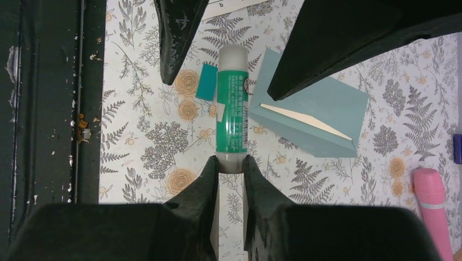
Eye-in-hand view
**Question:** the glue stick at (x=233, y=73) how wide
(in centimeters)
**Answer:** 1.7 cm

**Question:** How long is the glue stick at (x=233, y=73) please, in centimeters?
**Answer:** 7.4 cm

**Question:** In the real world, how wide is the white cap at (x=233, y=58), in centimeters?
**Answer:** 1.7 cm

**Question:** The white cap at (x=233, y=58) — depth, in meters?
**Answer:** 0.135 m

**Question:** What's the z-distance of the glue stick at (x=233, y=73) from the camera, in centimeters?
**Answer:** 13.5 cm

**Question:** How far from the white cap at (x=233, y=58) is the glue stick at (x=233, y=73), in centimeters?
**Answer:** 0.9 cm

